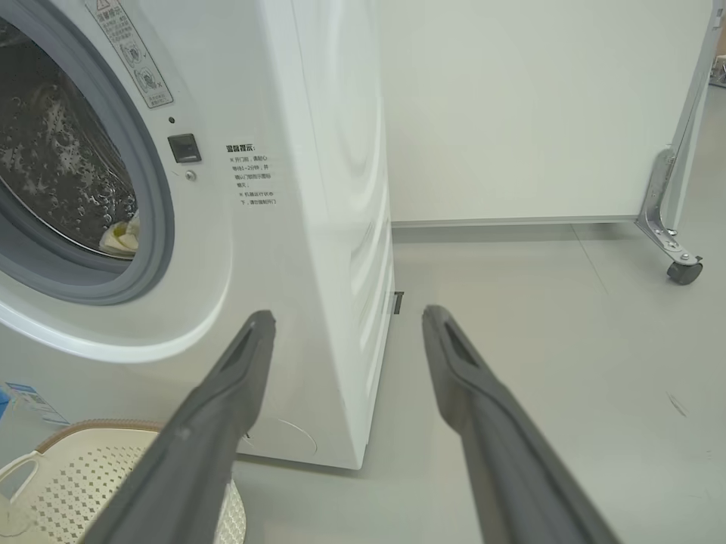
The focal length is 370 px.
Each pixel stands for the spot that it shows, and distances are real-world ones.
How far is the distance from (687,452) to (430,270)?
1.861 ft

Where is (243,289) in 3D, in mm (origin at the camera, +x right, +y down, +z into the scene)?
(-110, 16, 345)

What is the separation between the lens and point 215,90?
0.799 ft

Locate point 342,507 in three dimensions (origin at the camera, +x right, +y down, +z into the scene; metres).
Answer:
(-0.027, 0.318, 0.504)

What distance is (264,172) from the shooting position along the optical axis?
0.891ft

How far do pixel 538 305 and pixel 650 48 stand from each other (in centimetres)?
54.5

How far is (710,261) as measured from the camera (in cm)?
84.8

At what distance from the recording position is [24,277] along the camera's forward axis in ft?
1.403

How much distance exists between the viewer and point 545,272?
0.890m

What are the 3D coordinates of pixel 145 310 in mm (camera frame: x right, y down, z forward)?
(-251, 45, 425)

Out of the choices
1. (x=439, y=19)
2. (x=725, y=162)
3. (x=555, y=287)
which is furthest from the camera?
(x=725, y=162)

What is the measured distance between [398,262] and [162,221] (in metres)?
0.709

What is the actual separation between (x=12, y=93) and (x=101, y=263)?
29.0 centimetres

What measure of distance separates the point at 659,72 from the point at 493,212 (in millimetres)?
419

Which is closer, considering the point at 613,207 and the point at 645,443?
the point at 645,443

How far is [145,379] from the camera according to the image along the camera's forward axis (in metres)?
0.472

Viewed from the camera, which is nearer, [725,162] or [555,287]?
[555,287]

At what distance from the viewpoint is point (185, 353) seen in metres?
0.420

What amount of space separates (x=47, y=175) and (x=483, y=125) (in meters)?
0.808

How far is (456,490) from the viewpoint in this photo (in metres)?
0.506

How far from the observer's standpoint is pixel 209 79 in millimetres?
240

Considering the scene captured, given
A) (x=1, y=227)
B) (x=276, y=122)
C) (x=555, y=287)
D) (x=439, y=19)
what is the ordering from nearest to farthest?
(x=276, y=122), (x=1, y=227), (x=439, y=19), (x=555, y=287)

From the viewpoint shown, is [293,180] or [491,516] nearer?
[491,516]
